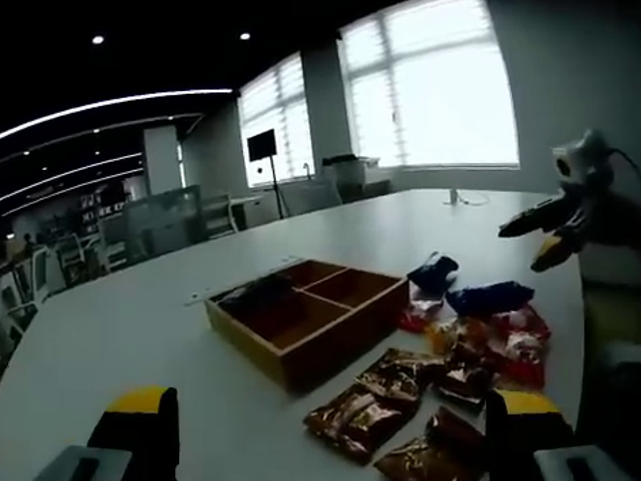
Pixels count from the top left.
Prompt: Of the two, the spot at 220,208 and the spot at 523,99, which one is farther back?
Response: the spot at 220,208

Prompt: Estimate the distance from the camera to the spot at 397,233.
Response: 0.80 m

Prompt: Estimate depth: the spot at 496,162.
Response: 2.00 m

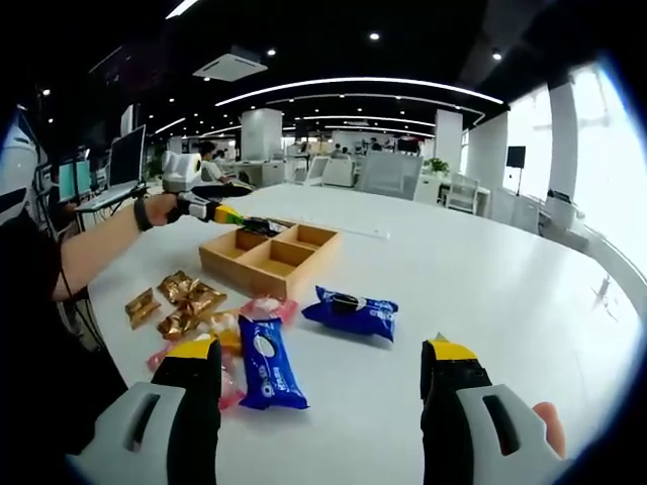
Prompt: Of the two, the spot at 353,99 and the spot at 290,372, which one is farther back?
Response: the spot at 353,99

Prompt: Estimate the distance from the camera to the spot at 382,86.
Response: 3.69 m

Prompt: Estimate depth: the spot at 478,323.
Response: 0.25 m

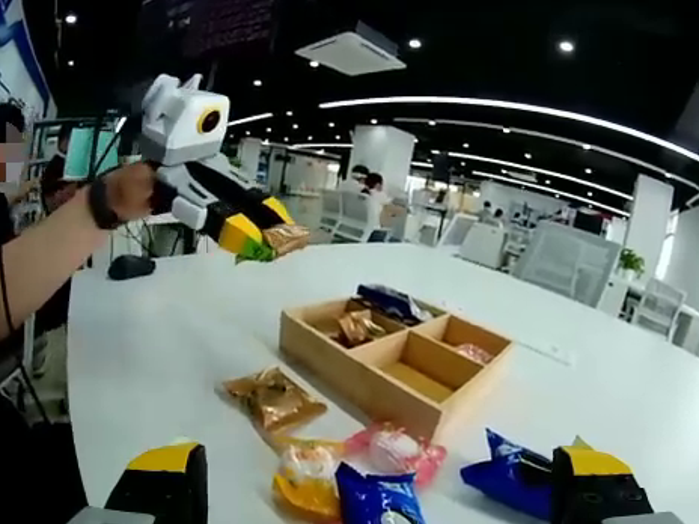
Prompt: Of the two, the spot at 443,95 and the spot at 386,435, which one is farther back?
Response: the spot at 443,95

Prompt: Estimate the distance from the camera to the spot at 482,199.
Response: 5.05 m

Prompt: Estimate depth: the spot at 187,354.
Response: 0.30 m

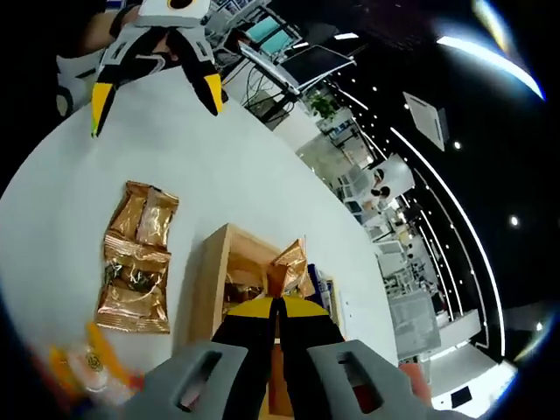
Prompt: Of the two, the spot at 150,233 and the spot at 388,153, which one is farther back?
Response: the spot at 388,153

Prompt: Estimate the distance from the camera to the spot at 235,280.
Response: 0.17 m

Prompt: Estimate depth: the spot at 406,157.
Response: 4.17 m

